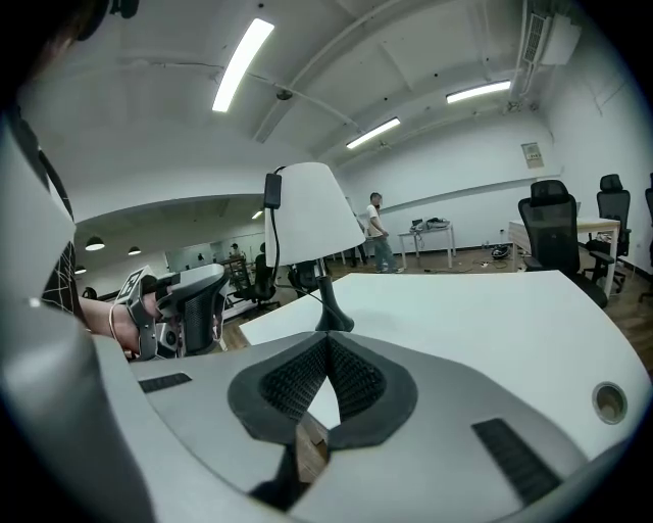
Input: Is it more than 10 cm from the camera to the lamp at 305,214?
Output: Yes
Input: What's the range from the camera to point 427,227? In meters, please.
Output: 2.431 m
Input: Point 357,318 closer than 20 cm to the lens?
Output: No
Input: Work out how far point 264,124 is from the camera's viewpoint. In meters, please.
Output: 2.210 m
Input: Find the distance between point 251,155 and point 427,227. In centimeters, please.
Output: 373.2 cm
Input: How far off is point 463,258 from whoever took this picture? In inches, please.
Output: 94.6 in
